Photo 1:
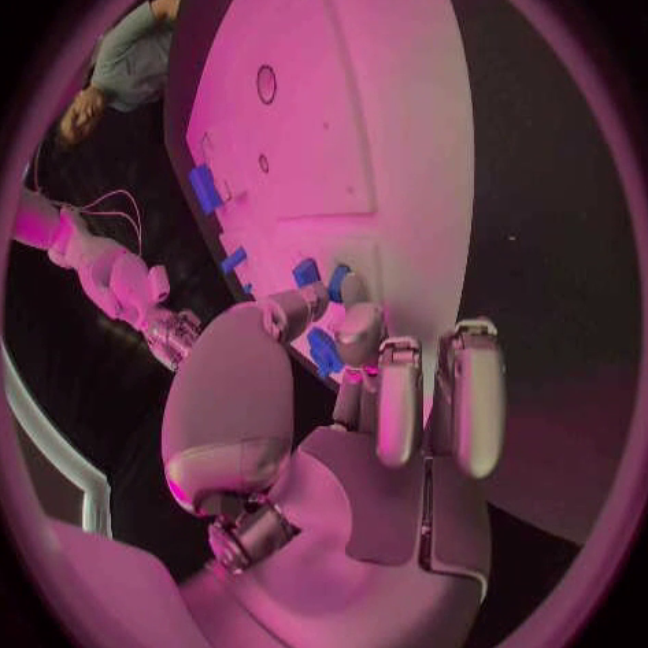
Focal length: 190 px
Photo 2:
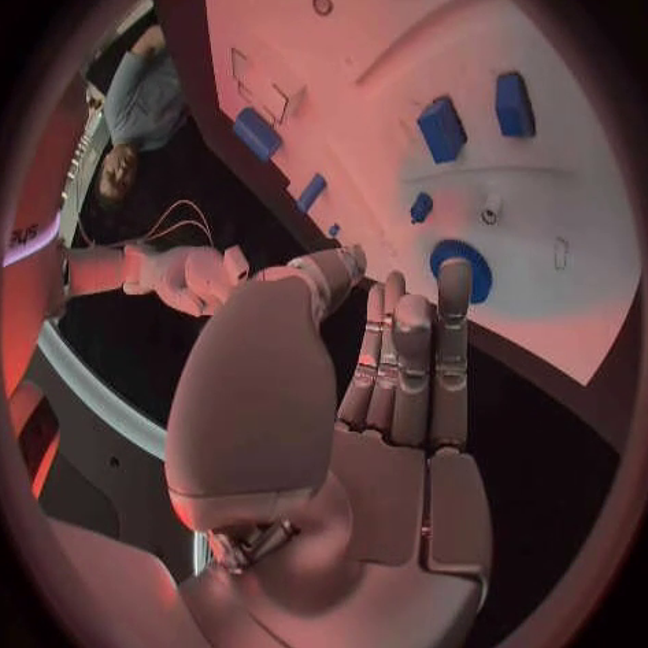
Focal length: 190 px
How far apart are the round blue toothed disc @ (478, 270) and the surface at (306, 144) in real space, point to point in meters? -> The actual distance between the round blue toothed disc @ (478, 270) and the surface at (306, 144) is close to 0.19m.
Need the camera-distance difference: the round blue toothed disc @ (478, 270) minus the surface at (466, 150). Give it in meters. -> Subtracting the depth of the surface at (466, 150) from that of the round blue toothed disc @ (478, 270) gives 0.05m.
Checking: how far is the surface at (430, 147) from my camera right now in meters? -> The surface at (430, 147) has a depth from the camera of 0.07m.
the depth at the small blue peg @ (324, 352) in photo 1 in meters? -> Relative to the camera, the small blue peg @ (324, 352) in photo 1 sits at a depth of 0.22m.
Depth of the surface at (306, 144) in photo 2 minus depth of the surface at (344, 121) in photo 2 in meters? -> Measured from the camera, the surface at (306, 144) in photo 2 sits behind the surface at (344, 121) in photo 2 by 0.06m.
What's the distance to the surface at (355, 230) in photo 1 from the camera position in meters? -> Seen from the camera, the surface at (355, 230) in photo 1 lies at a depth of 0.11m.
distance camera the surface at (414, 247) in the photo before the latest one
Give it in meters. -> The surface at (414, 247) in the photo before the latest one has a depth from the camera of 0.09m.
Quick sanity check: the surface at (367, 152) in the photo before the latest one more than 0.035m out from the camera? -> yes
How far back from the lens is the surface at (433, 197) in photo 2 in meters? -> The surface at (433, 197) in photo 2 lies at roughly 0.11m from the camera.
